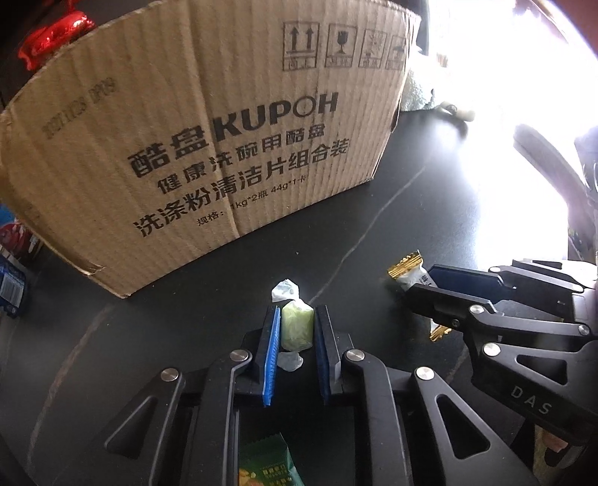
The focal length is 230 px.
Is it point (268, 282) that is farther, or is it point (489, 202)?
point (489, 202)

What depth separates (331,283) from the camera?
0.481 feet

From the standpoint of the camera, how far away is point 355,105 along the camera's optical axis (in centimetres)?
10.9

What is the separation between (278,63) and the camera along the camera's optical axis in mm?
70

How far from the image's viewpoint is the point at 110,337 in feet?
0.394

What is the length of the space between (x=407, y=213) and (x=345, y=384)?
15.8 cm

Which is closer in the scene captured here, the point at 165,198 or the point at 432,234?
the point at 165,198

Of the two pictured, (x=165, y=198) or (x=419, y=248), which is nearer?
(x=165, y=198)

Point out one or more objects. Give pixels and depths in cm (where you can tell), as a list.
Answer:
- white packet (409, 271): 13.8 cm
- brown cardboard box (194, 123): 7.5 cm
- pale green twist-wrapped candy (296, 326): 11.6 cm
- green snack packet (269, 465)

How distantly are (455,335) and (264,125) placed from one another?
175mm

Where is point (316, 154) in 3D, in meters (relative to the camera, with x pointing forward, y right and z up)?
(0.129, 0.012, 0.060)

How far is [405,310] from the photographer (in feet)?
0.447

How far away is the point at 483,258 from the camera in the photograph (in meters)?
0.157

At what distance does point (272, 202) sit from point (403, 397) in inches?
5.13

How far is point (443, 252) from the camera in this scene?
15.9 cm

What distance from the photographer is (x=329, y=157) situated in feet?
0.453

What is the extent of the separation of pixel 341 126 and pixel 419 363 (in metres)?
0.153

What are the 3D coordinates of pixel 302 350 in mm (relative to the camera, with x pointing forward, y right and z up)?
(118, 3, -53)
